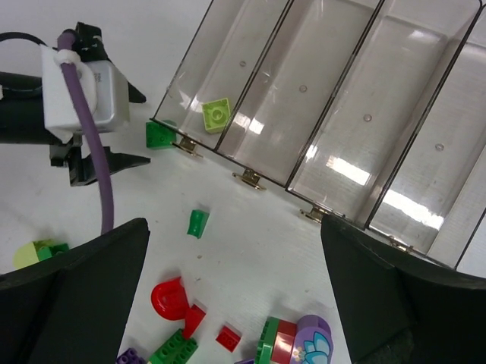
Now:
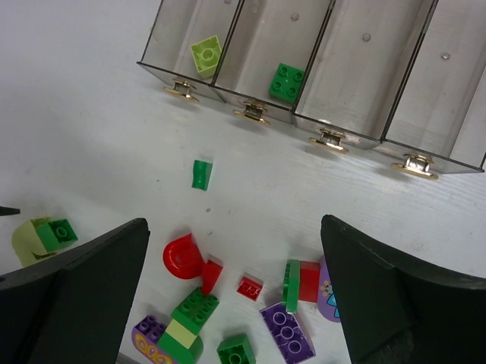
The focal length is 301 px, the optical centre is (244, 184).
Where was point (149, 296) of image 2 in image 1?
[133, 330]
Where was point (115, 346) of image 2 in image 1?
on the gripper
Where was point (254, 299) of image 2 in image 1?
[231, 350]
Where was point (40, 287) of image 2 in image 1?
on the gripper
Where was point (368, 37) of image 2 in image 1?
[369, 118]
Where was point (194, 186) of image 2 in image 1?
[189, 232]
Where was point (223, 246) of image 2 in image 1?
[209, 293]
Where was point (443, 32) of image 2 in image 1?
[439, 124]
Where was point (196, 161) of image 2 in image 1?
[194, 211]
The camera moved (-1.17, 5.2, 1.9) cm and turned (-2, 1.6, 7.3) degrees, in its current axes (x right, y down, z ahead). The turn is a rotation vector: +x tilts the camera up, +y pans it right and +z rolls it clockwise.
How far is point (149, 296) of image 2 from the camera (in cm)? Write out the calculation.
Match in image 1: (133, 330)
Lens distortion: small
Without the rotation = (133, 330) rotated by (2, -1.6, -7.3) degrees = (144, 332)
Parallax in y = 332 - 296 = 36 px
Pixels from centre = 332 - 184 = 148 px
Depth = (focal length * move down - pixels from centre * move ahead) / parallax = (301 * 5.2 - 148 * 1.9) / 36 = (1565.2 - 281.2) / 36 = 1284 / 36 = 35.7 cm
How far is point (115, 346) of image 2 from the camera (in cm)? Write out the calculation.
Match in image 1: it moves with the camera, so can't triangulate
Depth ~ 11.2 cm
